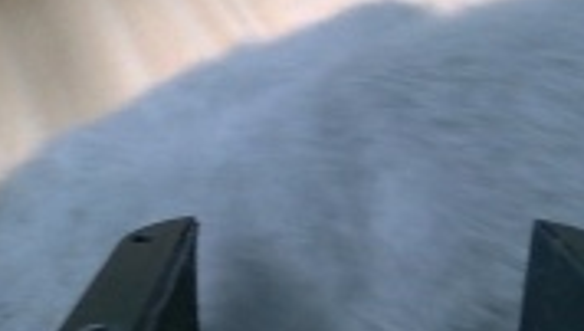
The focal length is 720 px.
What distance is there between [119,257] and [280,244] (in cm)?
5.1

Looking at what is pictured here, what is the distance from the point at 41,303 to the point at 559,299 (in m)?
0.088

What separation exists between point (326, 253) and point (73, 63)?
0.130 meters

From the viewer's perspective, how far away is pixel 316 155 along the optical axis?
0.472ft

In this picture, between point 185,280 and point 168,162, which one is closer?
point 185,280

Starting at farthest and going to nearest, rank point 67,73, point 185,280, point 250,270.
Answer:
point 67,73 > point 250,270 > point 185,280

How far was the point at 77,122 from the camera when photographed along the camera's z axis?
0.218 meters

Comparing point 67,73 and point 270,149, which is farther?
point 67,73

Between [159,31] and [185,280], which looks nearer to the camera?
[185,280]

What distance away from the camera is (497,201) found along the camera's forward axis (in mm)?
133

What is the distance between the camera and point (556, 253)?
0.091 metres

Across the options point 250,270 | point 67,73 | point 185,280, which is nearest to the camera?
point 185,280

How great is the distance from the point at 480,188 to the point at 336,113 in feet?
0.107

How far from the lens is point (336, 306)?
0.133m

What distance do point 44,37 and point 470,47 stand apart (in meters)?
0.148

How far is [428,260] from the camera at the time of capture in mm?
133

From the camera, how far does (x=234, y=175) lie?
14.5 cm

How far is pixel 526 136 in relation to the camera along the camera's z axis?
139 mm

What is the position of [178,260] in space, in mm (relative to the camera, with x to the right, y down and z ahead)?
(-14, 12, 91)

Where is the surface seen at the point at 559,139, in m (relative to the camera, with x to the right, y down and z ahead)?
(0.052, -0.005, 0.138)

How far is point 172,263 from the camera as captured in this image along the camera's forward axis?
88 millimetres

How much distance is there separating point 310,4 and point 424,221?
0.110 meters

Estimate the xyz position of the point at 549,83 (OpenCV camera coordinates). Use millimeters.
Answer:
(51, -16, 142)
